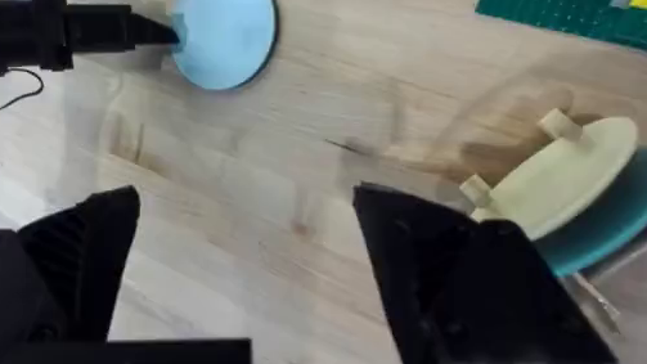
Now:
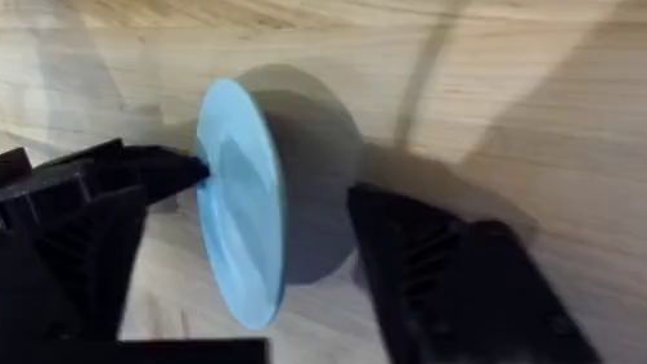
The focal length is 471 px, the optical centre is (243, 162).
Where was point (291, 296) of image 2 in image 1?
[219, 104]
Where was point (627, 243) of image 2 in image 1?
[367, 65]
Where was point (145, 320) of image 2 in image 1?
[108, 135]
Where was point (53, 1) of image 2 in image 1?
out of view
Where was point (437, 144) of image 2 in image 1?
[309, 22]
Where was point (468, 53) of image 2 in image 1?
out of view
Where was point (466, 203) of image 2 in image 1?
[315, 49]
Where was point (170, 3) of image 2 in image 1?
out of view
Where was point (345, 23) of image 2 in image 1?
out of view
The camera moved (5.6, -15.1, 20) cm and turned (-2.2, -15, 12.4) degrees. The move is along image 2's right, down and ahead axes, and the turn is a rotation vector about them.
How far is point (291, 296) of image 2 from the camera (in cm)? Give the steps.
Same point in image 1: (219, 104)
Lens distortion: small
Corrected for the turn = (219, 104) rotated by (2.2, 15, -12.4) degrees = (329, 78)
Disparity in y = 78 - 296 = -218 px
Pixels from centre = 78 - 162 = -84 px
Depth = (focal length * move down - pixels from centre * move ahead) / disparity = (471 * (-15.1) - (-84) * 20) / (-218) = (-7112.1 - (-1680)) / (-218) = -5432.1 / (-218) = 24.9 cm
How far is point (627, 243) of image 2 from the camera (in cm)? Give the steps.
Same point in image 1: (367, 65)
Lens distortion: small
Corrected for the turn = (367, 65) rotated by (2.2, 15, -12.4) degrees = (483, -7)
Disparity in y = -7 - 243 = -250 px
Pixels from centre = -7 - 162 = -169 px
Depth = (focal length * move down - pixels from centre * move ahead) / disparity = (471 * (-15.1) - (-169) * 20) / (-250) = (-7112.1 - (-3380)) / (-250) = -3732.1 / (-250) = 14.9 cm
